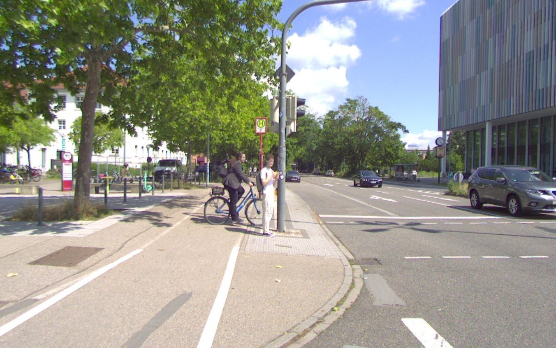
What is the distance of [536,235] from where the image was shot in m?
9.84

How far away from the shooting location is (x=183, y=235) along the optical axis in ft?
27.8

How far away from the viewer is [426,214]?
14144mm

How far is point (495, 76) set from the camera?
5651 centimetres

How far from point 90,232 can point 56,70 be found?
7.50 metres

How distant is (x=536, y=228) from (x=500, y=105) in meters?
50.2

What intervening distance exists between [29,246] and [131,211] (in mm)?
4671

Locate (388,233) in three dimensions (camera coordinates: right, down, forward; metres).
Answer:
(2.70, 1.41, 10.22)

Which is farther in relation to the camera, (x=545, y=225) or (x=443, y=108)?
(x=443, y=108)

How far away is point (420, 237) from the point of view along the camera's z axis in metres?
9.73

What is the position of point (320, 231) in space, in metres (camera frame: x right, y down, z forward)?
(1.07, 1.39, 10.31)

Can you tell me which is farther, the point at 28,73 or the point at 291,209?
the point at 291,209

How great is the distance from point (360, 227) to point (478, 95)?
57.6m

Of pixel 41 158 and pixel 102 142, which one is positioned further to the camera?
pixel 41 158

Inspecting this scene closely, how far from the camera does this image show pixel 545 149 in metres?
53.6

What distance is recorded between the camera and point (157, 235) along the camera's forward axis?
8321 millimetres

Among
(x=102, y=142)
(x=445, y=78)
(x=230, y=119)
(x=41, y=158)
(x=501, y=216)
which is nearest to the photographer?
(x=501, y=216)

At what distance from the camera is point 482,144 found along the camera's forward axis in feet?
224

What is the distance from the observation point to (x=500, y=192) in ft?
48.8

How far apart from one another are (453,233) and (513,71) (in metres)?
51.0

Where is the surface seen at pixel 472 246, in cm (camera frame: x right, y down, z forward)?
(389, 140, 841)

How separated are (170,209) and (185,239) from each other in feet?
13.1

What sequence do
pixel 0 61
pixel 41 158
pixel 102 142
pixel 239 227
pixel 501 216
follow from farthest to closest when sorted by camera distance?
1. pixel 41 158
2. pixel 102 142
3. pixel 501 216
4. pixel 0 61
5. pixel 239 227
